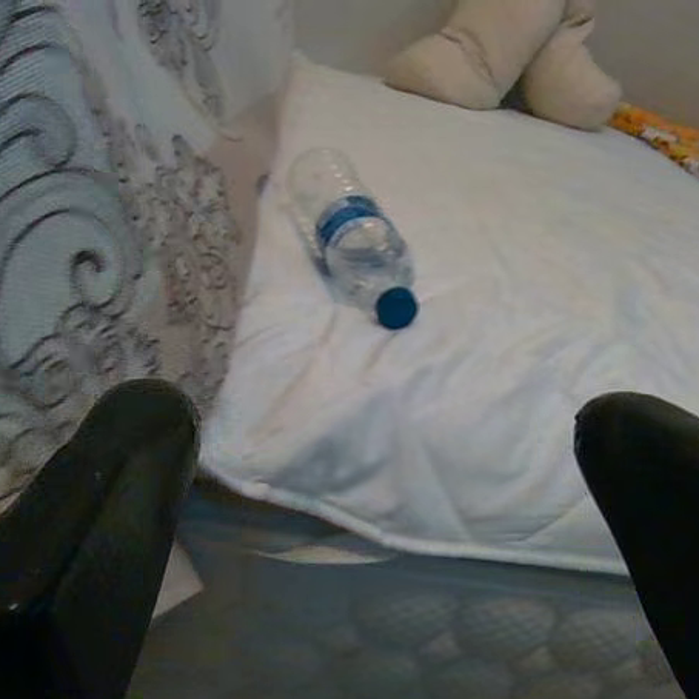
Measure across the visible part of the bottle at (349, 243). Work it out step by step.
True size ≈ 5.9 cm
Opposite edges: (324, 260), (387, 218)
Apparent size = √((387 - 324)² + (260 - 218)²) = 76 px
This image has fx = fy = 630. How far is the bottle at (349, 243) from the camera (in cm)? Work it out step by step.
Distance from the camera = focal length · true size / apparent size = 630 · 5.9 / 76 = 48.9 cm
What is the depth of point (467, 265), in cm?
56.1
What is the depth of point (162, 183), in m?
0.290
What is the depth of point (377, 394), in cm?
39.3
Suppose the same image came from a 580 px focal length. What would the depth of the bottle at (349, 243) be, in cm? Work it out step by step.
Distance from the camera = focal length · true size / apparent size = 580 · 5.9 / 76 = 45.0 cm
